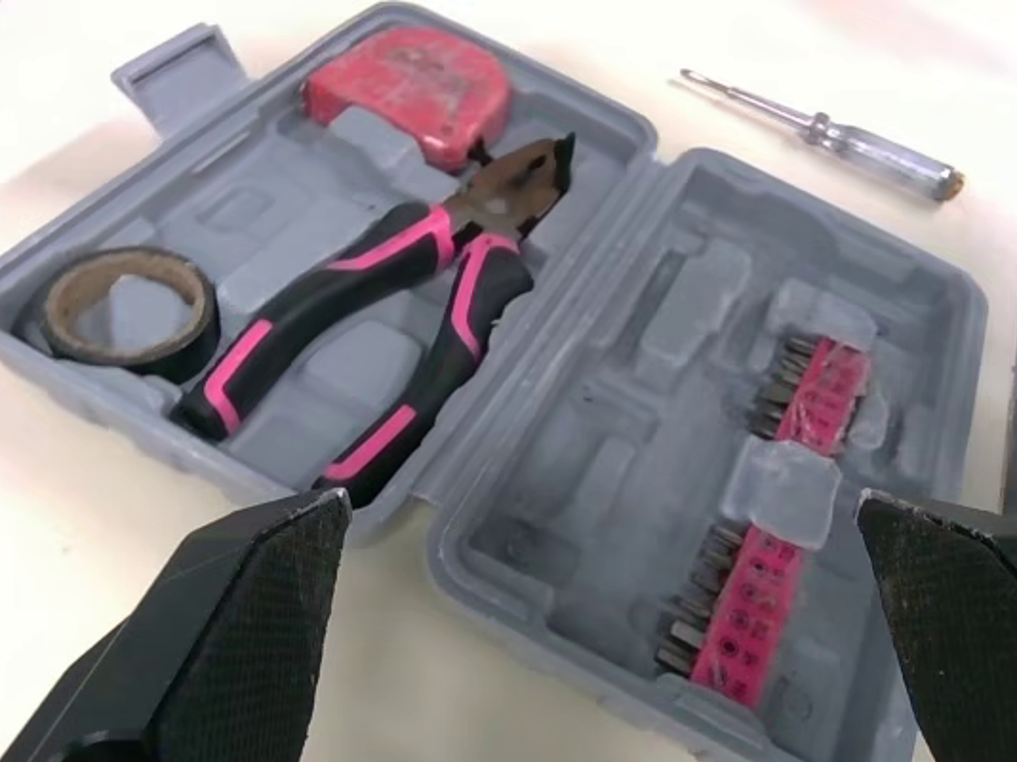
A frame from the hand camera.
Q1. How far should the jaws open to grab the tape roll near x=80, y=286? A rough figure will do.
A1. Roughly 5 cm

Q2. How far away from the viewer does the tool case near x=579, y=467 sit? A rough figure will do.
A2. Roughly 20 cm

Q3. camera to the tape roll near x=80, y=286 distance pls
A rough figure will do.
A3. Roughly 19 cm

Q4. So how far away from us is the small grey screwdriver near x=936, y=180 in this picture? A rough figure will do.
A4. Roughly 31 cm

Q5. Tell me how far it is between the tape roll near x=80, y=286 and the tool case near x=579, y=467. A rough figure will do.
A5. Roughly 14 cm

